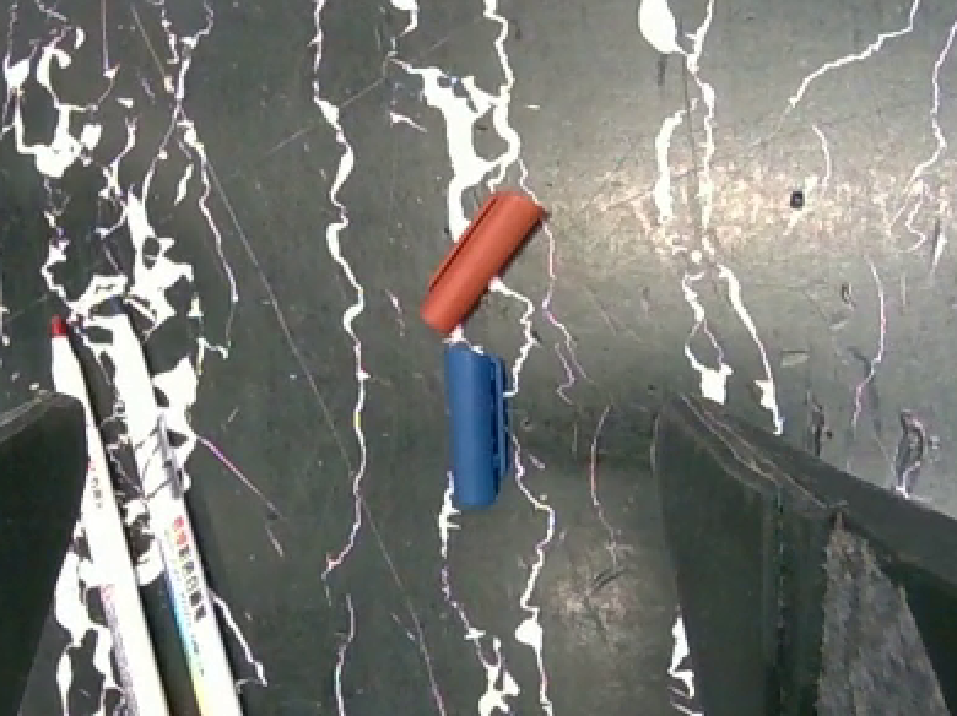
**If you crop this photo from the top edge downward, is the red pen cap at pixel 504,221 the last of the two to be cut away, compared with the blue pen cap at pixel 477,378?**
no

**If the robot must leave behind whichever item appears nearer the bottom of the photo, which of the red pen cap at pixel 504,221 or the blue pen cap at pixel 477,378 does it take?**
the red pen cap

